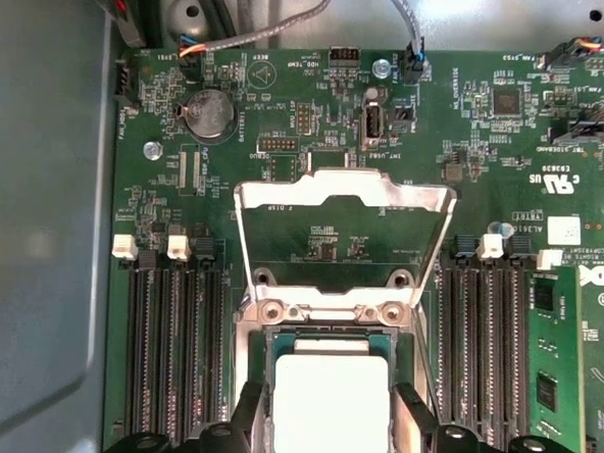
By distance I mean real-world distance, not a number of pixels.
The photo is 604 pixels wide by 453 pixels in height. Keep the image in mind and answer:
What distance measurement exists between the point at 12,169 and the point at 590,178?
8.16 inches

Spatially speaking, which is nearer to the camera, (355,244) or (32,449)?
(32,449)

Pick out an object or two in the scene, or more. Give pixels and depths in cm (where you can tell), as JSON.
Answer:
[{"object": "coin battery", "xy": [209, 113], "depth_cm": 16.2}, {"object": "cpu cover", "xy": [285, 189]}]

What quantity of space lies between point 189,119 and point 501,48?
5.66 inches

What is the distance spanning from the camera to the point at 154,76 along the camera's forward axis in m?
0.170

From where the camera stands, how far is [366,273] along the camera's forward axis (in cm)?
16.3

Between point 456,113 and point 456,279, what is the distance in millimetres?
68

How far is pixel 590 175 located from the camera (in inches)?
6.44

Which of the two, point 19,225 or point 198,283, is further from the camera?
point 198,283

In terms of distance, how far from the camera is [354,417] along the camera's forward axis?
147mm

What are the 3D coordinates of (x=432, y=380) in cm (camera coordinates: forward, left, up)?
(15.5, -5.0, -6.0)

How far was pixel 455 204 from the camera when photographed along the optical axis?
0.164 meters

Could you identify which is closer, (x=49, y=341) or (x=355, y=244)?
(x=49, y=341)

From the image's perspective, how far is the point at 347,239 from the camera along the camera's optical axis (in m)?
0.164

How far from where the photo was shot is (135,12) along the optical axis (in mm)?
168

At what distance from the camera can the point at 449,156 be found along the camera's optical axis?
6.52 inches

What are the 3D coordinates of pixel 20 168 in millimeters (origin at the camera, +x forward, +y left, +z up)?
(118, 83, 17)

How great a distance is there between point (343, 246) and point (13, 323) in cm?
11.3
